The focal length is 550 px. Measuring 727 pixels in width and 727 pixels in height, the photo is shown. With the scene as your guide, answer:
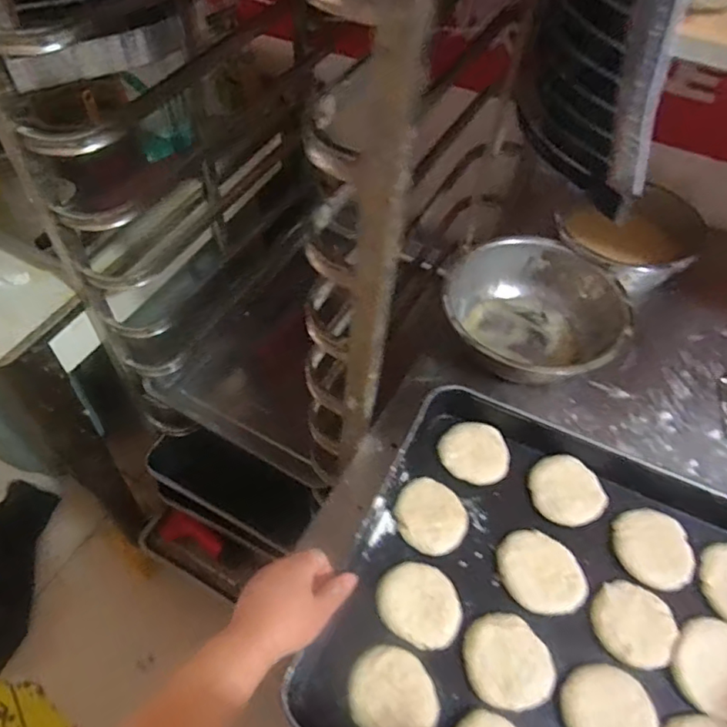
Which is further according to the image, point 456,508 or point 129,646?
point 129,646

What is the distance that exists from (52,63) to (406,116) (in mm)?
580

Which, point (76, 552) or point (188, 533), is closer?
point (188, 533)

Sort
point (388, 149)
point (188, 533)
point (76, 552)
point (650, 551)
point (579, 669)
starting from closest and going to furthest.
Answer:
point (388, 149) → point (579, 669) → point (650, 551) → point (188, 533) → point (76, 552)

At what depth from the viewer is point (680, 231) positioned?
0.892 m

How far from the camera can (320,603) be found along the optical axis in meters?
0.460

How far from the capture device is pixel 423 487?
0.614 m

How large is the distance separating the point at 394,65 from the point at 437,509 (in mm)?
436

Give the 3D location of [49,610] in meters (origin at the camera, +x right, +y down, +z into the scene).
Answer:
(-0.812, 0.638, 1.294)

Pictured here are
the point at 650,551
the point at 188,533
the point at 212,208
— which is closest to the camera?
the point at 650,551

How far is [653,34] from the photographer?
16.38 inches

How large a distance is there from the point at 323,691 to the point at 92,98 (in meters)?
0.915

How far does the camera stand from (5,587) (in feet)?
4.294

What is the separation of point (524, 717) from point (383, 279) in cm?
41.7

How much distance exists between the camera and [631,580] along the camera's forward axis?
0.584m

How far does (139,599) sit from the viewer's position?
1308 millimetres

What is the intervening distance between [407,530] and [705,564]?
0.307 meters

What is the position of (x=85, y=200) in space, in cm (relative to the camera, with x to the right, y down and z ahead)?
(-51.8, -29.9, 99.1)

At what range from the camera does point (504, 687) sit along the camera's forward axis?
0.498m

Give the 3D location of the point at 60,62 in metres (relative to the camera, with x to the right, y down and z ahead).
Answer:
(-0.383, -0.375, 0.683)

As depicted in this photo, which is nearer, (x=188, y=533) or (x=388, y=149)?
(x=388, y=149)

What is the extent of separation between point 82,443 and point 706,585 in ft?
3.039

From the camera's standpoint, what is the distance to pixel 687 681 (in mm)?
526
